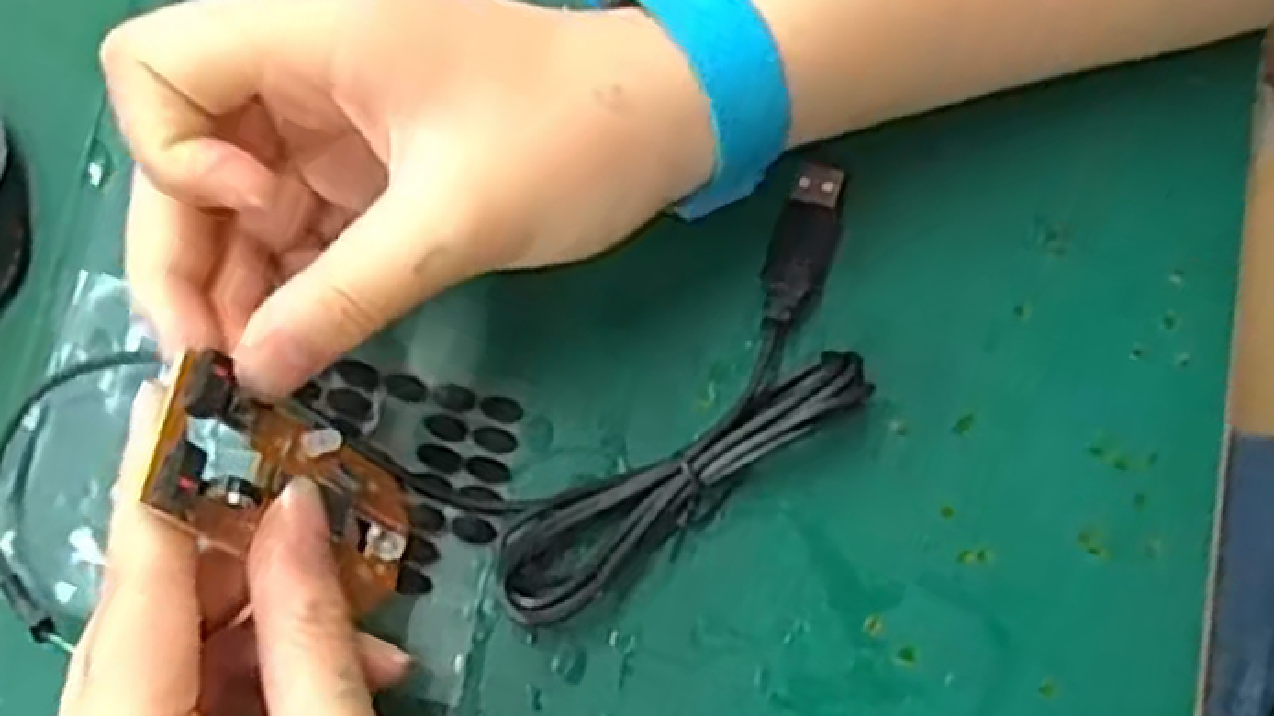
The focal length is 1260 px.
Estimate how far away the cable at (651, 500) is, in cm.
31.1
